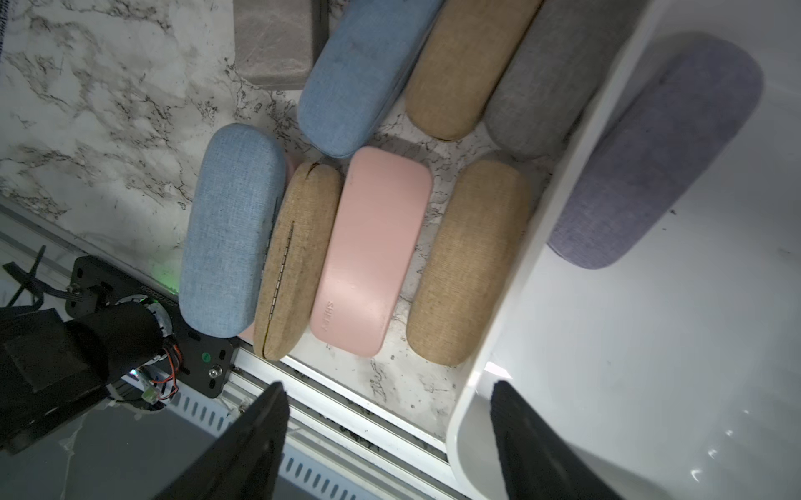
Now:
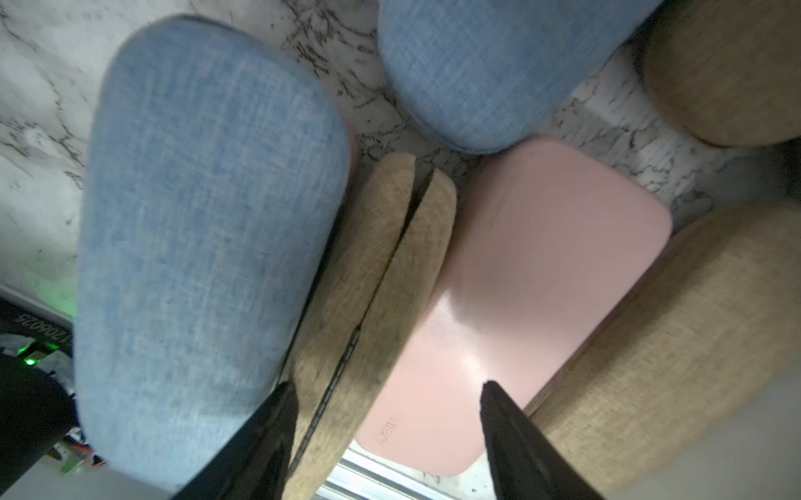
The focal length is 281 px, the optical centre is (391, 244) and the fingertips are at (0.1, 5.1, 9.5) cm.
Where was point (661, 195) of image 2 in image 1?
[451, 170]
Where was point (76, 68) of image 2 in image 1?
[190, 155]
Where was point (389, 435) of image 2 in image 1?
[329, 321]
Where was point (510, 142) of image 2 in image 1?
[351, 150]
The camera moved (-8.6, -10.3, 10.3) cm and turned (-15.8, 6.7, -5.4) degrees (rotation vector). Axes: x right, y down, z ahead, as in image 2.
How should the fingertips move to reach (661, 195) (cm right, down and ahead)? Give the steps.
Match in image 1: (451, 170)
Lens distortion: small
Corrected for the turn = (451, 170) rotated by (15.8, -6.7, 5.4) degrees = (433, 86)
Parallax in x = 433 - 661 = -228 px
Pixels from centre = 433 - 391 = 42 px
Depth = (focal length × move right - pixels from centre × move ahead) / parallax = (281 × (-8.6) - 42 × 10.3) / (-228) = (-2416.6 - 432.6) / (-228) = -2849.2 / (-228) = 12.5 cm
Right of the camera ≈ 12.0 cm
Down from the camera ≈ -2.0 cm
From the fingertips = (right, down, depth) - fingertips = (12.0, -2.0, 12.5) - (0.1, 5.1, 9.5) = (11.9, -7.1, 3.0) cm
Between the fingers? no
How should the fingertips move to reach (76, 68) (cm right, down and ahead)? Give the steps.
Match in image 1: (190, 155)
Lens distortion: small, but non-square pixels can throw off triangulation
Depth by eye ≈ 11.5 cm
Right of the camera ≈ -13.0 cm
Down from the camera ≈ -6.8 cm
From the fingertips = (right, down, depth) - fingertips = (-13.0, -6.8, 11.5) - (0.1, 5.1, 9.5) = (-13.1, -11.9, 2.0) cm
Between the fingers? no
